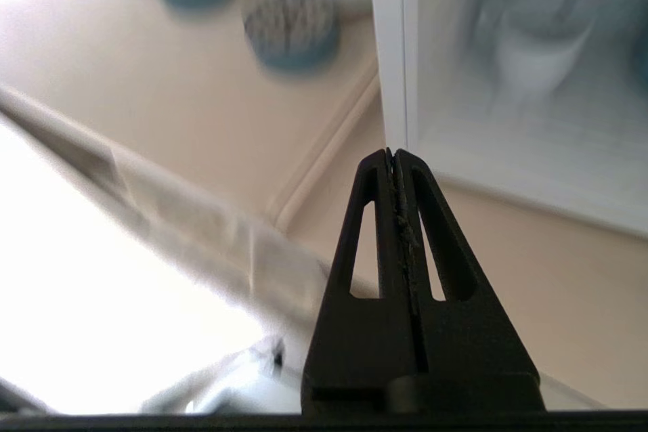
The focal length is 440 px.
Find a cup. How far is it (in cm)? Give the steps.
Location: (547, 19)
Edges: (499, 25), (575, 62)
Size in the image = √((575 - 499)² + (62 - 25)²) = 85 px
Real size ≈ 8.1 cm
Distance from the camera = focal length · real size / size in the image = 440 · 8.1 / 85 = 41.9 cm
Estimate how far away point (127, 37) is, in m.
0.71
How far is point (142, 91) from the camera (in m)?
0.63
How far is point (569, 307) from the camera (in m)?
0.39
